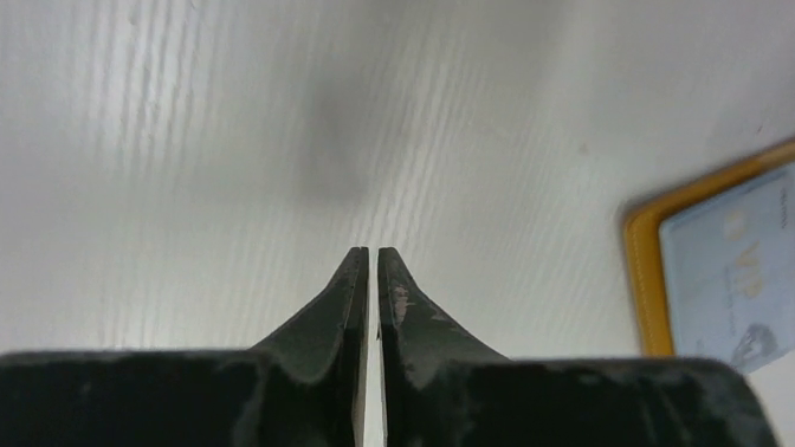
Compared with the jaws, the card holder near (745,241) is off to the right.
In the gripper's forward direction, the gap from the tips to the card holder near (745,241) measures 29 millimeters.
